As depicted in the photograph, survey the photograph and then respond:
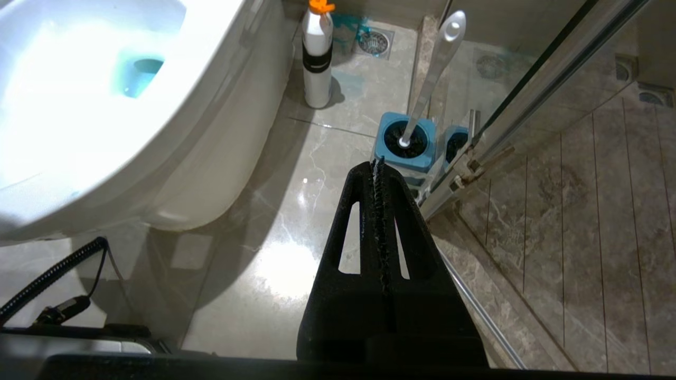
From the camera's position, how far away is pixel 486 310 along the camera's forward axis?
2.027 ft

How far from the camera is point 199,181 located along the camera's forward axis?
0.56 metres

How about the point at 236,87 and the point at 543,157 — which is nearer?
the point at 236,87

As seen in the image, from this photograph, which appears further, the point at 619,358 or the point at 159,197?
the point at 619,358

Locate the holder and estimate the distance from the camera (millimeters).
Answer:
(406,162), 587 millimeters

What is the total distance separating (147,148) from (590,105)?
1.00 meters

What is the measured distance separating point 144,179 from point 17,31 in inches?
12.86

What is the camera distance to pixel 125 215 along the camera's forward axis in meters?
0.39

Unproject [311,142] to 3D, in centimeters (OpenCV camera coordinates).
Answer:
(-6.1, -11.2, 78.3)

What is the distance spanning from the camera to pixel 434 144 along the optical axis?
595 millimetres

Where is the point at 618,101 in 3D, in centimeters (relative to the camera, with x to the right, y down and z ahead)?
(73.5, -23.8, 87.6)

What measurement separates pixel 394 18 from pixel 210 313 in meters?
0.85

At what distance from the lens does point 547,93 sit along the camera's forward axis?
281 mm

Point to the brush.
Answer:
(436,68)

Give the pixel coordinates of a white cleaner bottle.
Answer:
(318, 64)

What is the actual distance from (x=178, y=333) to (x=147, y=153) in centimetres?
44.5

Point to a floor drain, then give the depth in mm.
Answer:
[374,41], 911 mm

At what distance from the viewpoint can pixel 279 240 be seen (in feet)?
2.30

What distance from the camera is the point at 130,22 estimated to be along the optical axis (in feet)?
1.73

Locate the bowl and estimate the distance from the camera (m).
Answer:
(222,36), 0.373 m

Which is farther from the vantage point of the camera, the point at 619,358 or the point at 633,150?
the point at 633,150

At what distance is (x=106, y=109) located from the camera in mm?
526
